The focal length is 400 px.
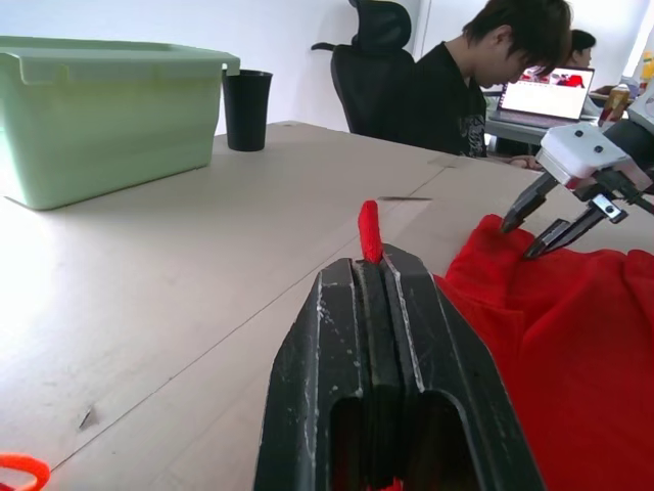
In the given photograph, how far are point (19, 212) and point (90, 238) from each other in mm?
93

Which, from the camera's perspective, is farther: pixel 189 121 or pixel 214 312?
pixel 189 121

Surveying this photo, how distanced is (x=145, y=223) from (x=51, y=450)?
233 millimetres

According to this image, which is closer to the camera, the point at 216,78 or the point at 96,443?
the point at 96,443

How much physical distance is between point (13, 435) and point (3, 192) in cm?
30.1

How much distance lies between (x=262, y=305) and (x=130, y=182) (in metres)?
0.243

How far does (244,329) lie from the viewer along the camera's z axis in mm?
244

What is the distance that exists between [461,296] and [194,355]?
0.169 metres

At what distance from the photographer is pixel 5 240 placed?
1.053 feet

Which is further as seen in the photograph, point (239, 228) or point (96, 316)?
point (239, 228)

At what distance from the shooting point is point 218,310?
25.9 centimetres

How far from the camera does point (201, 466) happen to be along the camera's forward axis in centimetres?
16.3

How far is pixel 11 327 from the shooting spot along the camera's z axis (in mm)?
230

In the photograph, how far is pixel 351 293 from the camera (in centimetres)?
7.1

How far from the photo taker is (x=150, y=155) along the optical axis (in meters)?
0.423

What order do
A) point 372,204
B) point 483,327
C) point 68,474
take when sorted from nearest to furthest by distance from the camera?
point 372,204, point 68,474, point 483,327

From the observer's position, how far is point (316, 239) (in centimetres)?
36.0

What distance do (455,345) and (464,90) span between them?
1070 mm

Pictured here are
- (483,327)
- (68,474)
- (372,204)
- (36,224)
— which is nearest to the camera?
(372,204)

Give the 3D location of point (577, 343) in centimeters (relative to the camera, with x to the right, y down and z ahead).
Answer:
(15.2, 6.1, 24.3)

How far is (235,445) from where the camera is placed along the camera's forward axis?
0.569 feet

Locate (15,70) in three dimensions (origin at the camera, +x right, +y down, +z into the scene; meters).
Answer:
(-0.229, -0.127, 0.292)

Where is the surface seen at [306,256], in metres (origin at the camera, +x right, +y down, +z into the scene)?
(-0.018, 0.010, 0.331)
